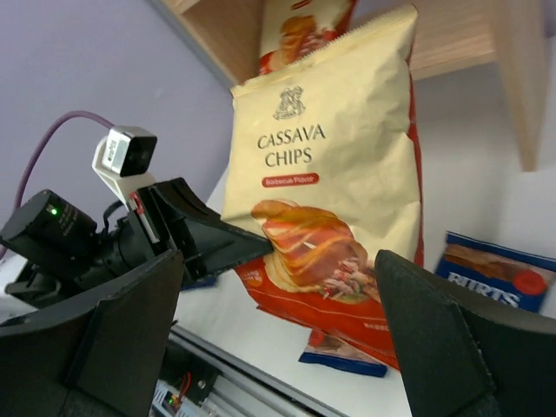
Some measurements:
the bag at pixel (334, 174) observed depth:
26.4 centimeters
